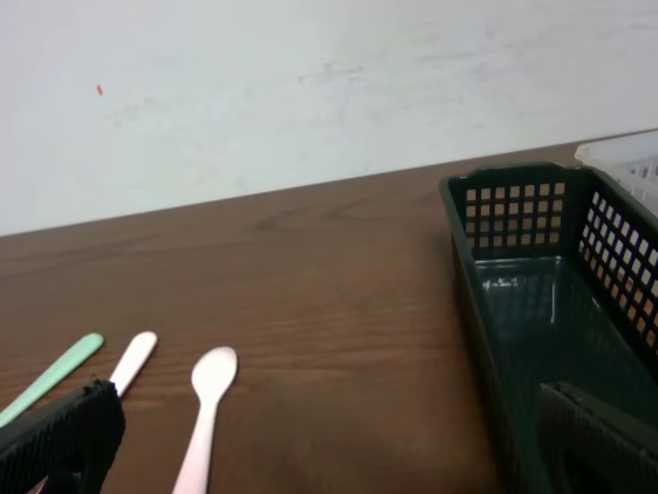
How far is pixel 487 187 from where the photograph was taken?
14.64 inches

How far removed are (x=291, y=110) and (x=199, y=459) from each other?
423 millimetres

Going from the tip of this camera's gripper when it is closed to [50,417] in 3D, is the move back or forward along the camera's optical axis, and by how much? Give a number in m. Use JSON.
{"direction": "back", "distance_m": 0.019}

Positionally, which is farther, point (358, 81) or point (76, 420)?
point (358, 81)

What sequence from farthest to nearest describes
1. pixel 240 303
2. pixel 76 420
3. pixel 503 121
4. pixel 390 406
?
1. pixel 503 121
2. pixel 240 303
3. pixel 390 406
4. pixel 76 420

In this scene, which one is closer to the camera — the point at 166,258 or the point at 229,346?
the point at 229,346

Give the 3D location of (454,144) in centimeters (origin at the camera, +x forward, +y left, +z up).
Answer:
(62.1, -17.4, 14.2)

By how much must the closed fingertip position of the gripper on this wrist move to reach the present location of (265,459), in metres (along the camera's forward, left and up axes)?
(0.175, 0.036, -0.095)

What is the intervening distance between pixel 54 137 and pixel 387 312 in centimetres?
46.9

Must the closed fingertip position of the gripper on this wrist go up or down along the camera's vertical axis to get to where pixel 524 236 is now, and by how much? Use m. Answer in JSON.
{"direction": "up", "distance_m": 0.043}

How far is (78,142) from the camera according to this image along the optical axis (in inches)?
21.73

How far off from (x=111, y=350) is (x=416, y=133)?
1.478 ft

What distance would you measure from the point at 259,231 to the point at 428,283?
21.6 cm

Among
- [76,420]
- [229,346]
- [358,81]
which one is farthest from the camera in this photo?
[358,81]

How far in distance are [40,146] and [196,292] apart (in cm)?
31.4

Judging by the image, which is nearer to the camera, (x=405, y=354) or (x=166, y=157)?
(x=405, y=354)

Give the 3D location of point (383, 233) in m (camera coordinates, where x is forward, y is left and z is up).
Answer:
(0.481, -0.058, 0.014)

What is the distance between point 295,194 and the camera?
1.962 ft

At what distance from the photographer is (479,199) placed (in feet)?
1.24

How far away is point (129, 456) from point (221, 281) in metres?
0.19

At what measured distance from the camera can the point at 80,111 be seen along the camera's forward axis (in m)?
0.53

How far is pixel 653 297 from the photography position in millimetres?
277

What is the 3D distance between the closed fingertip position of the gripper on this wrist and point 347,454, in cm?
19.4

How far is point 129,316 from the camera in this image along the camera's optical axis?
0.41 meters

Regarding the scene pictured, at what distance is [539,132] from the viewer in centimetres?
62.7

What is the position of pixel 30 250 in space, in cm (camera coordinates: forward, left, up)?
(55.5, 37.9, -0.4)

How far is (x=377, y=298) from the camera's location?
390 millimetres
